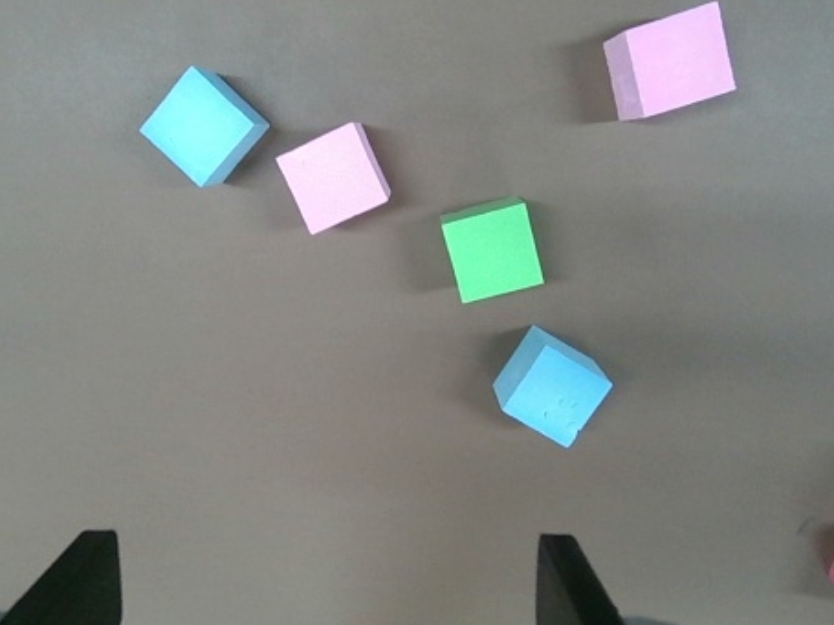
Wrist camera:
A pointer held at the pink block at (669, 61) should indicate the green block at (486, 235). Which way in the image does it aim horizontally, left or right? Left
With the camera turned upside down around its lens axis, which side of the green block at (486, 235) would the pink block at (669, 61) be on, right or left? Left
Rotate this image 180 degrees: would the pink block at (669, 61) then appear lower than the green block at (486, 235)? Yes
